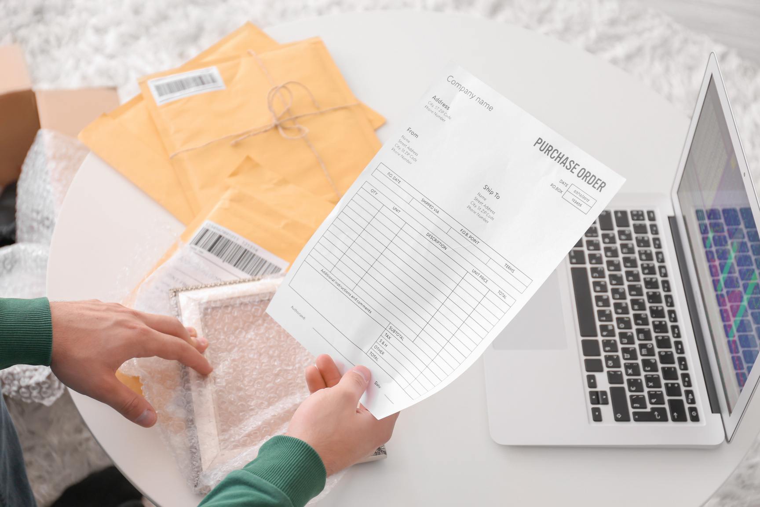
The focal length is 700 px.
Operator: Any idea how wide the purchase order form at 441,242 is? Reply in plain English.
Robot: The purchase order form at 441,242 has a width of 18.4 centimetres.
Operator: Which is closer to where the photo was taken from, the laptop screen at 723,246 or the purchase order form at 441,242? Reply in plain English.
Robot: In the comparison between the laptop screen at 723,246 and the purchase order form at 441,242, the closer to the camera is the purchase order form.
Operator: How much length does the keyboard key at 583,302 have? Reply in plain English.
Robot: The longest visible dimension of the keyboard key at 583,302 is 10.5 centimetres.
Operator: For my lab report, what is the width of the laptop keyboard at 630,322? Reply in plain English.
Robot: In reality, the laptop keyboard at 630,322 is 24.7 centimetres wide.
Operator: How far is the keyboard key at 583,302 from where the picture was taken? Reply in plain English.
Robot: The keyboard key at 583,302 appears at a camera distance of 82.9 centimetres.
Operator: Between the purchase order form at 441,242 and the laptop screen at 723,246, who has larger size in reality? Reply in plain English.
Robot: By real-world size, the winner out of the purchase order form at 441,242 and the laptop screen at 723,246 is the laptop screen.
